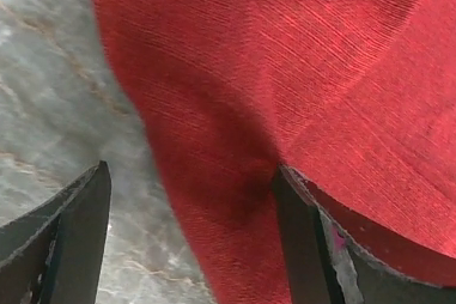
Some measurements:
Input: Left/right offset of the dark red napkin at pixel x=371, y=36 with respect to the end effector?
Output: Something like 70 millimeters to the right.
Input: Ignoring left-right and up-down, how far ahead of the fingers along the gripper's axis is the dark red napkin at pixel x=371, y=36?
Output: Still 58 millimeters.
